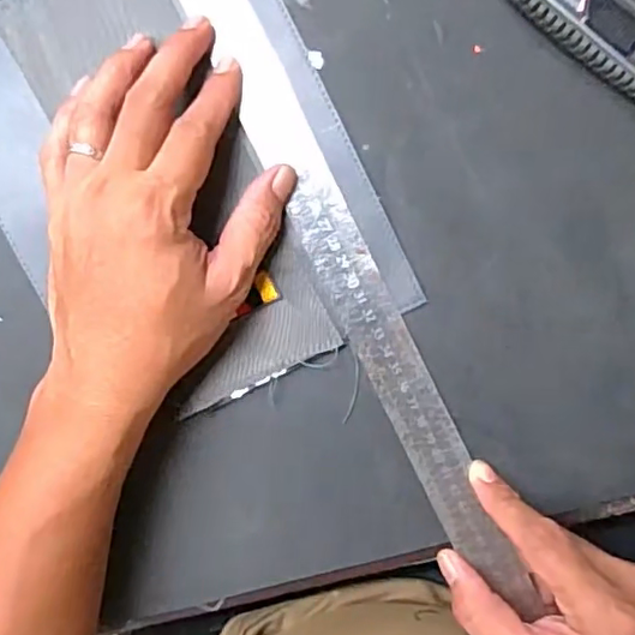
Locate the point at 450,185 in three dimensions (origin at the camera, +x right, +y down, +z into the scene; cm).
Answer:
(6.6, -6.4, 32.9)

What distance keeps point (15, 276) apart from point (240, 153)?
13.3cm

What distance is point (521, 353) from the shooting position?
33.7cm

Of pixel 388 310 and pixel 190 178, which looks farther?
pixel 388 310

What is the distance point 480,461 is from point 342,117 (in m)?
0.184

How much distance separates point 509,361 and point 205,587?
0.647 feet

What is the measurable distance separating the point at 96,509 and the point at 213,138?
0.176 m

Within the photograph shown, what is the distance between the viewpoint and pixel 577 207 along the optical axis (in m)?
0.327

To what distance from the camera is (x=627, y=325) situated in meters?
0.333

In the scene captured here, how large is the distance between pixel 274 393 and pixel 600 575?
0.172 metres

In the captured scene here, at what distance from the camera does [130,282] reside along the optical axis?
0.290m

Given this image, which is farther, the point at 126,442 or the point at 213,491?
the point at 213,491

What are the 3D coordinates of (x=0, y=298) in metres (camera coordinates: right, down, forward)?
(-0.164, -0.010, 0.353)

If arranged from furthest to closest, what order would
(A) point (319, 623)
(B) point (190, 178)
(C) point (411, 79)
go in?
(A) point (319, 623), (C) point (411, 79), (B) point (190, 178)

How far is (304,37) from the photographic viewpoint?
328 mm

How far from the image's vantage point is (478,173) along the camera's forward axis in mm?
327

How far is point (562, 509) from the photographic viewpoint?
0.340 meters

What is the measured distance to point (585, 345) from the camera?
33.6 cm

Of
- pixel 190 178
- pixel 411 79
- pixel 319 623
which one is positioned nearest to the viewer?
pixel 190 178

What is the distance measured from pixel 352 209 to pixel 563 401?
0.476 ft

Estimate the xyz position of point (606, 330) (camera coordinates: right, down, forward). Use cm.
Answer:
(14.6, 0.7, 33.4)

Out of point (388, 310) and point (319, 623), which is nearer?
point (388, 310)

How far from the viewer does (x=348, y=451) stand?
1.121 feet
